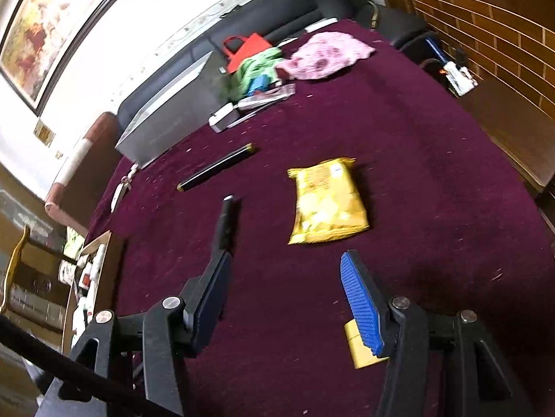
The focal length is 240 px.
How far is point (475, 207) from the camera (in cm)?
14.9
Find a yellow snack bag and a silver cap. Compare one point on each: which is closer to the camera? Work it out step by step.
Yellow snack bag: at (327, 200), depth: about 20.0 cm
Silver cap: at (228, 198), depth: about 28.3 cm
Depths: 20.0 < 28.3
Closer: yellow snack bag
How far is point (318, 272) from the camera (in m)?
0.194
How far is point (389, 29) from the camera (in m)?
0.788
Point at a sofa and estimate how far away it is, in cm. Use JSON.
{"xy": [289, 15], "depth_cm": 109.0}
